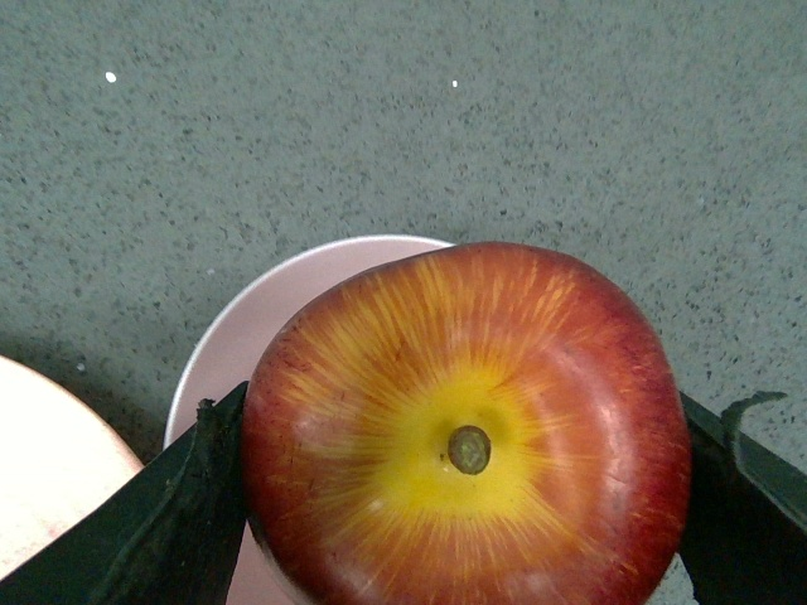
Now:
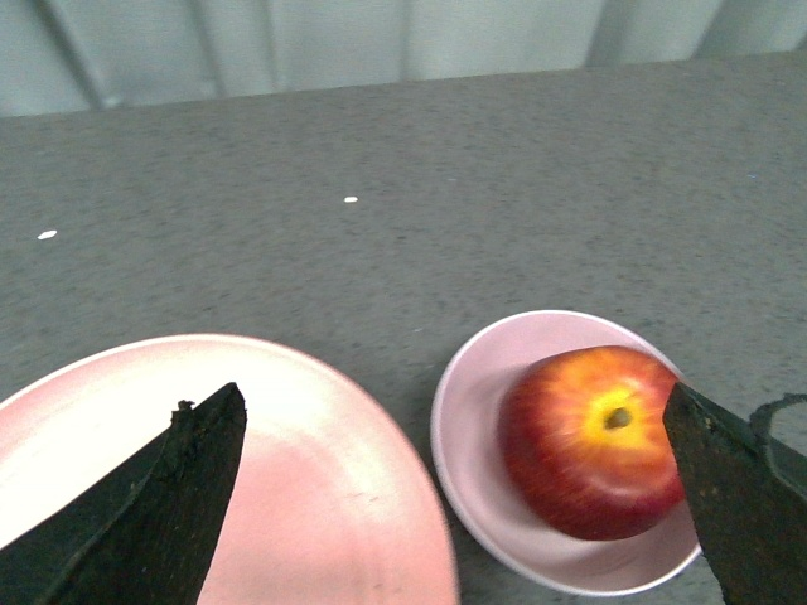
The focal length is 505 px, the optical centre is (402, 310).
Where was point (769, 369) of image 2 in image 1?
[707, 282]
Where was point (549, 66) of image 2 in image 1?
out of view
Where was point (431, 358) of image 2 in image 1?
hidden
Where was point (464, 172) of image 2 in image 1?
[295, 20]
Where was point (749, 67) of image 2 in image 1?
out of view
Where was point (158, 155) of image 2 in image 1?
out of view
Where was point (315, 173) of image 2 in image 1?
[58, 33]
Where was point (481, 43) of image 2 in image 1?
out of view
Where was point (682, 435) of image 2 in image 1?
on the gripper
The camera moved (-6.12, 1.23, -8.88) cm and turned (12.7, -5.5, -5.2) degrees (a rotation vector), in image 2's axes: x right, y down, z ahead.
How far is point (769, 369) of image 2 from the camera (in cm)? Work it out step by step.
Same point in image 1: (707, 282)
Lens distortion: small
Without the rotation = (707, 282) rotated by (-12.7, 5.5, 5.2) degrees = (781, 429)
Disparity in y = 429 - 369 = 60 px
Pixels from centre = 429 - 310 = 119 px
Depth = (focal length * move down - pixels from centre * move ahead) / disparity = (505 * 1.23 - 119 * (-8.88)) / 60 = (621.15 - (-1056.72)) / 60 = 1677.87 / 60 = 28.0 cm
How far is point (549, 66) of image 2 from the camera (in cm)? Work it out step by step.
Same point in image 1: out of view, so can't triangulate
Depth by eye ≈ 43.9 cm
